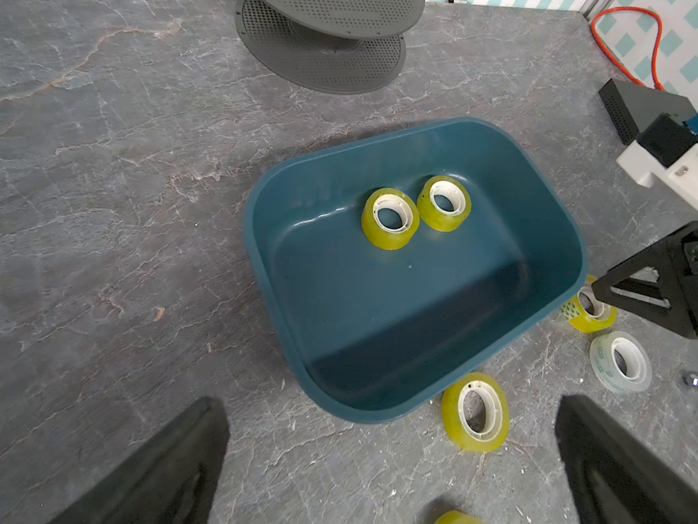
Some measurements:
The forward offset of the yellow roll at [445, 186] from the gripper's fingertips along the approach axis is 9.7 inches.
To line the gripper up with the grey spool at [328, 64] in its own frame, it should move 2.5 inches left and 2.3 inches up.
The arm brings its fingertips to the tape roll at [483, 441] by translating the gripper 2.6 inches right, 5.6 inches down and 3.3 inches forward.
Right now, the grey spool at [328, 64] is 14.3 inches from the gripper tips.
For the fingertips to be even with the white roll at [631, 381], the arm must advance 5.6 inches.
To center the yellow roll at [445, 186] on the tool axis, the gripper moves 2.2 inches right and 1.3 inches down.
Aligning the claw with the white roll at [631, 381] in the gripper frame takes 8.2 inches right and 6.2 inches down.
